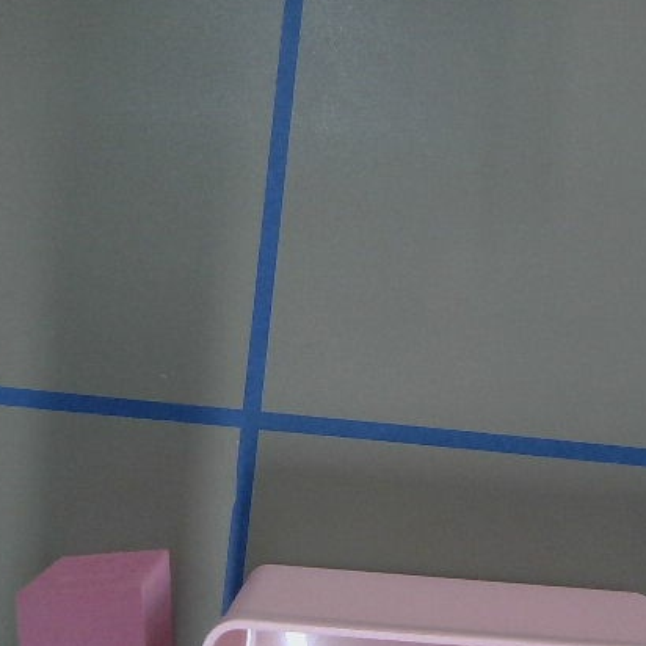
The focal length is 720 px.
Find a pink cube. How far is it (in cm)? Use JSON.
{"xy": [96, 637], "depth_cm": 34.0}
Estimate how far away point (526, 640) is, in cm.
30.3
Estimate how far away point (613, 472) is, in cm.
40.6
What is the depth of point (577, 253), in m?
0.403
